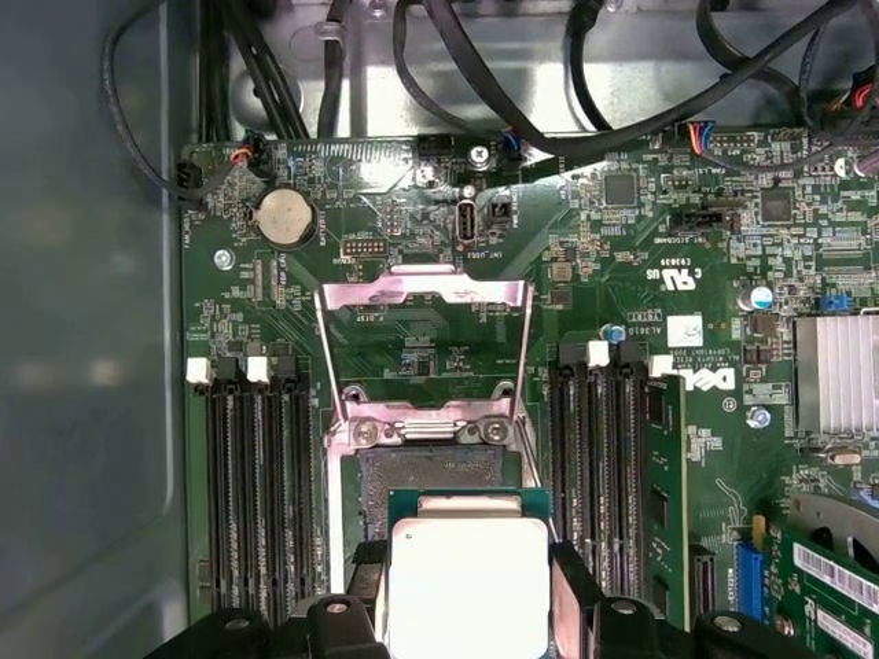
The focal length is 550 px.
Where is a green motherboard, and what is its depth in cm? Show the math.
Pixel: (639, 339)
Opposite edges: (188, 378), (795, 378)
Size in pixels = 795 − 188 = 607 px
True size ≈ 21.7 cm
Depth = focal length × true size ÷ size in pixels = 550 × 21.7 ÷ 607 = 19.7 cm
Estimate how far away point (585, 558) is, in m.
0.196
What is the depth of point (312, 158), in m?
0.201
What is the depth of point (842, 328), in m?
0.190
